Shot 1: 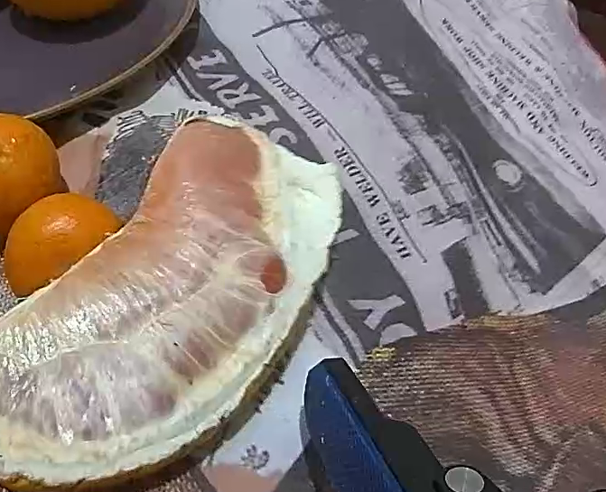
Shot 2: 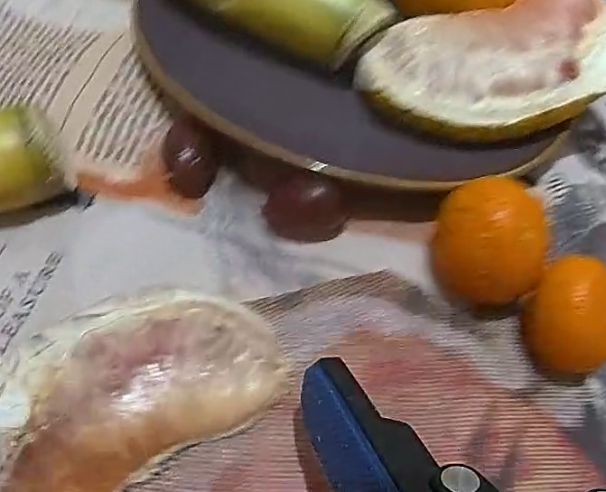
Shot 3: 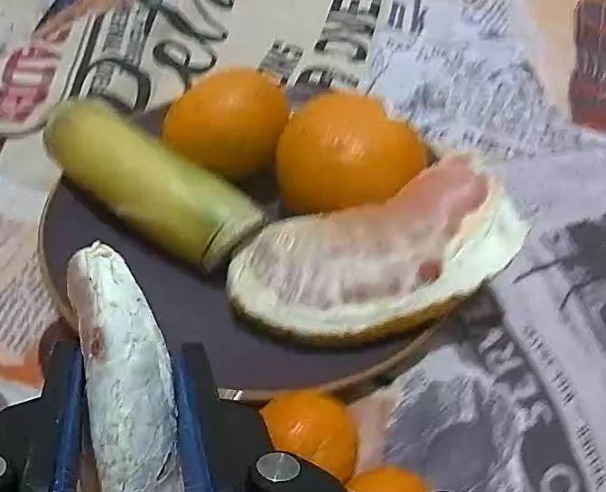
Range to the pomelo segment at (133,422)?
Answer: About 0.096 m.
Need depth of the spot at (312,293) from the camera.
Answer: About 0.207 m.
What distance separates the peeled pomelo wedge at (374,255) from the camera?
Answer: About 0.207 m.
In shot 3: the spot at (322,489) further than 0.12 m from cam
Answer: No.
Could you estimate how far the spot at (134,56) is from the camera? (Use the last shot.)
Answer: About 0.385 m.
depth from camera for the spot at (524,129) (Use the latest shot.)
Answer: About 0.329 m.
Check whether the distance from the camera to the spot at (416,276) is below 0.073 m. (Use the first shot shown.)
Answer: No.
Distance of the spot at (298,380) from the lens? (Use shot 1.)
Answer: About 0.140 m.
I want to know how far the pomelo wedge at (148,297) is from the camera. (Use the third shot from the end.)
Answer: About 0.122 m.
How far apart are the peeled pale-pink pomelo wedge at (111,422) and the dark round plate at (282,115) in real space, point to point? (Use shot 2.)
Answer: About 0.121 m.
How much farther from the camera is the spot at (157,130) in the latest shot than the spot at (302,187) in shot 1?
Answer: 0.134 m.
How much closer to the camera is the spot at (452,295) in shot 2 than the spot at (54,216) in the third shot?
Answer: 0.068 m.
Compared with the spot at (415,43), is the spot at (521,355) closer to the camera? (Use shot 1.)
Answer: Yes.
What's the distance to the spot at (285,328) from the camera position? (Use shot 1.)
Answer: About 0.134 m.
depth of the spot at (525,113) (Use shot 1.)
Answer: About 0.254 m.
